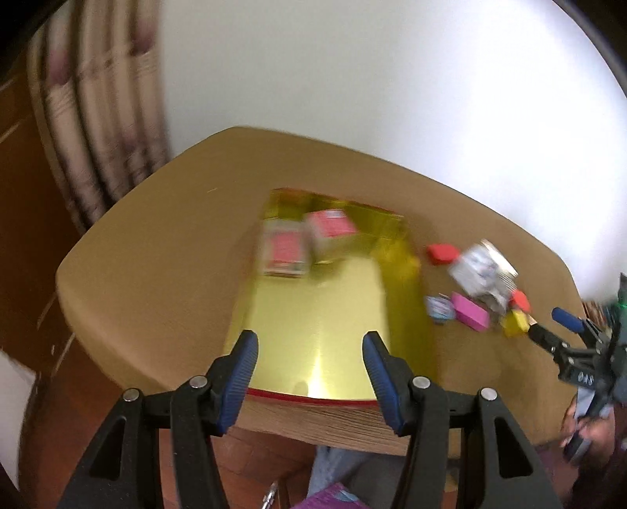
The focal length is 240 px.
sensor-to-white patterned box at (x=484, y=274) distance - 31 centimetres.
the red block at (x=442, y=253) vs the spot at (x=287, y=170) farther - The spot at (x=287, y=170).
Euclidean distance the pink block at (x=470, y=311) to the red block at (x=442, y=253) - 11 centimetres.
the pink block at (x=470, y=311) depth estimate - 28 centimetres.
